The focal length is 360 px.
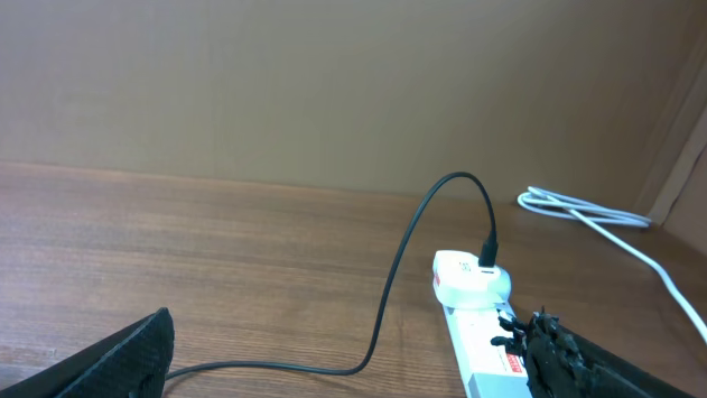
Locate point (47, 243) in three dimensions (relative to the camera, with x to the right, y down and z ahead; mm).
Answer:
(-358, 53, 417)

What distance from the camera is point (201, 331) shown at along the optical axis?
32.3cm

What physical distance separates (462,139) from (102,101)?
0.589 m

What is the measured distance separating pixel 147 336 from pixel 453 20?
56.6 centimetres

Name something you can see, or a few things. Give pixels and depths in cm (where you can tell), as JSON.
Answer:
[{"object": "socket", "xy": [474, 330], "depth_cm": 32.3}, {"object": "white cord", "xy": [588, 211]}]

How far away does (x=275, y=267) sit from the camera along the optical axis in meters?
0.420

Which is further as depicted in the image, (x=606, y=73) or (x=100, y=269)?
(x=606, y=73)

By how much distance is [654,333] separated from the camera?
1.260 ft

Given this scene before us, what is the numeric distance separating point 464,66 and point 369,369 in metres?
0.455

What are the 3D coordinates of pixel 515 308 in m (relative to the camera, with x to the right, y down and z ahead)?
(0.177, 0.120, 0.396)

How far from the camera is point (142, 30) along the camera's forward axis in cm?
53.1

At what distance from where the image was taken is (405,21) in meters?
0.528

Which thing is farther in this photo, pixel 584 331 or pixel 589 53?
pixel 589 53

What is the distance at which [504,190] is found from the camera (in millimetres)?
647

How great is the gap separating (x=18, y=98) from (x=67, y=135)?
8.4cm

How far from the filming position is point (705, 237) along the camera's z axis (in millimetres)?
569

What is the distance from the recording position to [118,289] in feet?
1.181

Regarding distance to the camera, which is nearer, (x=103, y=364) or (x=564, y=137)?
(x=103, y=364)
